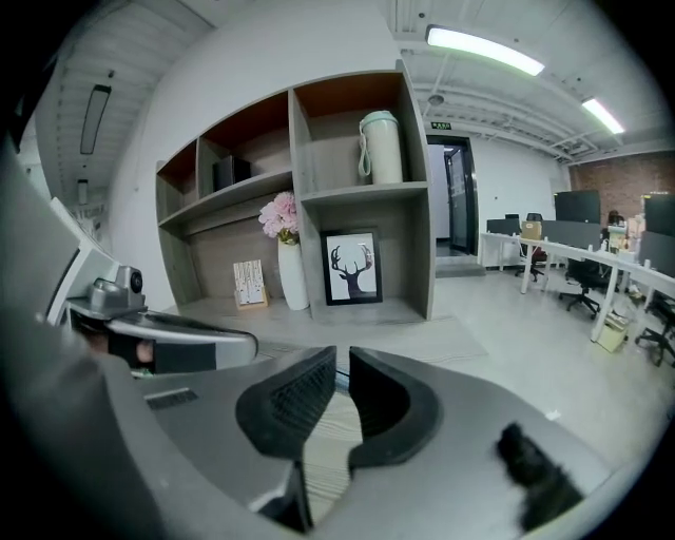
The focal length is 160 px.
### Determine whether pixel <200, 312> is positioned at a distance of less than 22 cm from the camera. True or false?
False.

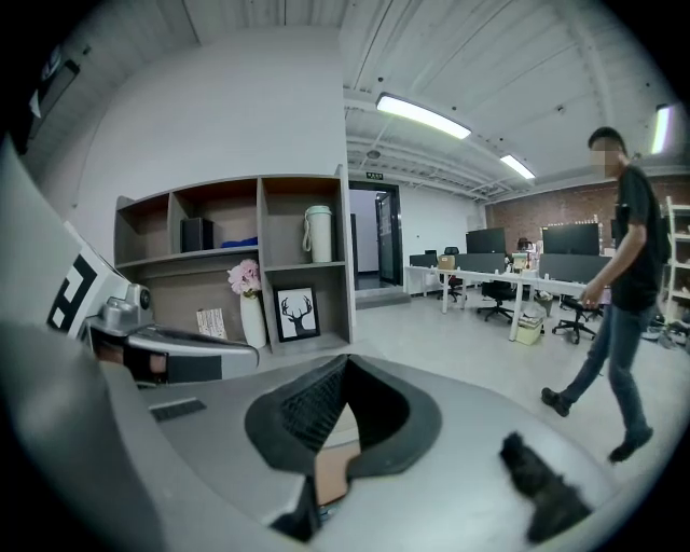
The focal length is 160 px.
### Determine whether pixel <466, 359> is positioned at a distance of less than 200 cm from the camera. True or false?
True.

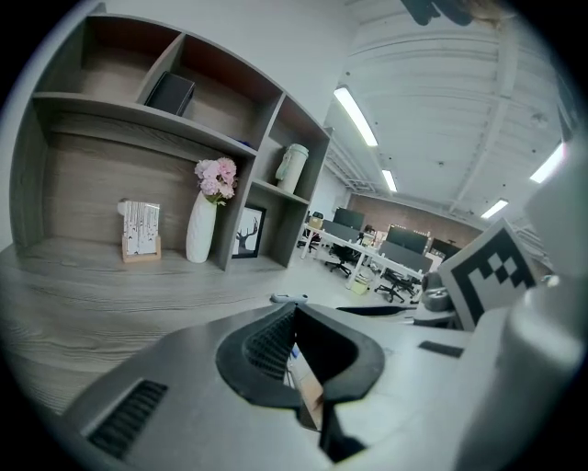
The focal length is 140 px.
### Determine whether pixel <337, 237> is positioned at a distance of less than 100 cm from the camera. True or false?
False.

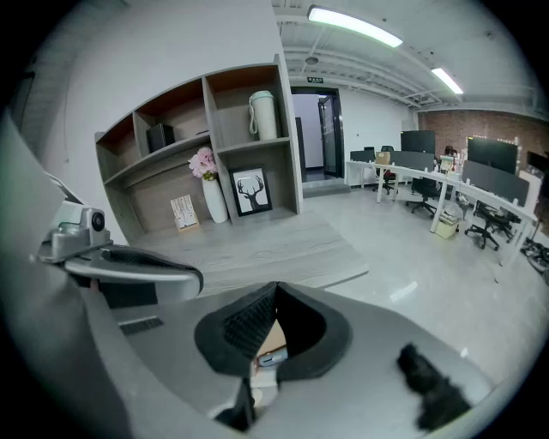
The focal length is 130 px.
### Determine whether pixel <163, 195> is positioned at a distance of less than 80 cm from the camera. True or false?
True.

